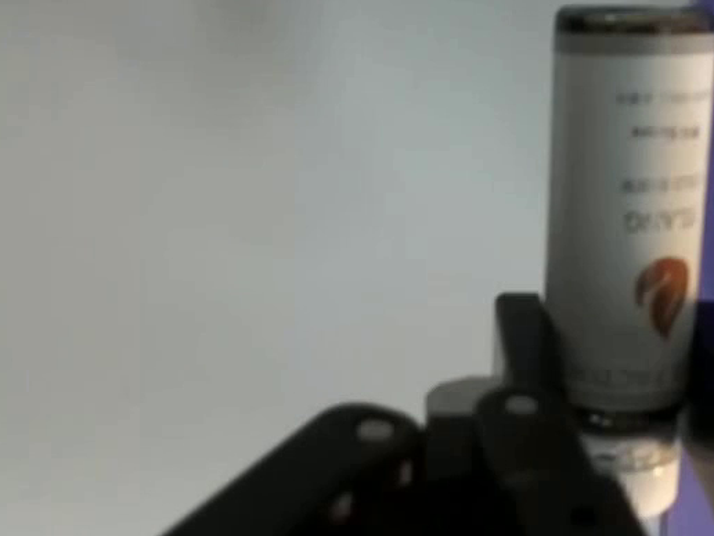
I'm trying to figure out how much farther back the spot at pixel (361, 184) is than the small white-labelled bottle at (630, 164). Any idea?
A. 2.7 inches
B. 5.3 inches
B.
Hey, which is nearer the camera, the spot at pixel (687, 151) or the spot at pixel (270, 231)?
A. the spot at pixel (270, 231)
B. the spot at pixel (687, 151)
B.
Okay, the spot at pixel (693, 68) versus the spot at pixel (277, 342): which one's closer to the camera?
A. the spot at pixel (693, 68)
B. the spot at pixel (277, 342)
A.
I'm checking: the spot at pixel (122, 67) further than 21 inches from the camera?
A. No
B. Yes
A.
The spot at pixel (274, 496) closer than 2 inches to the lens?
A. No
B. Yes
A.
